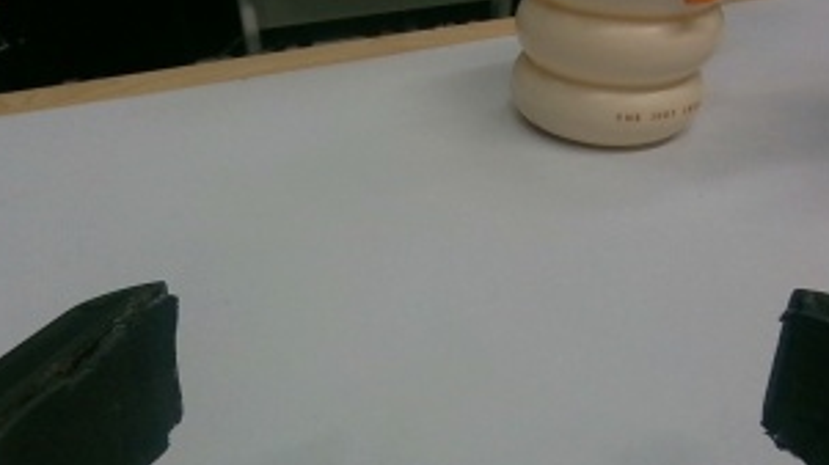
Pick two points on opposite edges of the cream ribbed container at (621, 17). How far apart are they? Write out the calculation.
True size ≈ 8.9 cm
Opposite edges: (524, 50), (711, 50)
Apparent size = 711 - 524 = 187 px
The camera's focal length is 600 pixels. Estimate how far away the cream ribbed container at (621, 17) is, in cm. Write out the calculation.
Distance = focal length × true size / apparent size = 600 × 8.9 / 187 = 28.6 cm
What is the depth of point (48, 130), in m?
0.340
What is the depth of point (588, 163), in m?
0.301
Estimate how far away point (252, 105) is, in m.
0.360
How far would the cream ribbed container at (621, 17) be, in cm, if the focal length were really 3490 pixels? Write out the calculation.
Distance = focal length × true size / apparent size = 3490 × 8.9 / 187 = 166.1 cm
